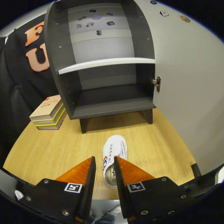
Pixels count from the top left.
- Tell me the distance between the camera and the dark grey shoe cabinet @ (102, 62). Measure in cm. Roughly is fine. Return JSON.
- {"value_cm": 30}
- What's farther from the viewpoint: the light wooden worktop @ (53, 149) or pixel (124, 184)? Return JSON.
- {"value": "light wooden worktop @ (53, 149)"}
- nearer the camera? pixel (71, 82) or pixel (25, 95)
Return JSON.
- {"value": "pixel (71, 82)"}
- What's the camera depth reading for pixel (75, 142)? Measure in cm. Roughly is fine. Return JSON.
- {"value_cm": 42}
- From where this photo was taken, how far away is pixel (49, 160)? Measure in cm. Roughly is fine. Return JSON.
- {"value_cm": 34}
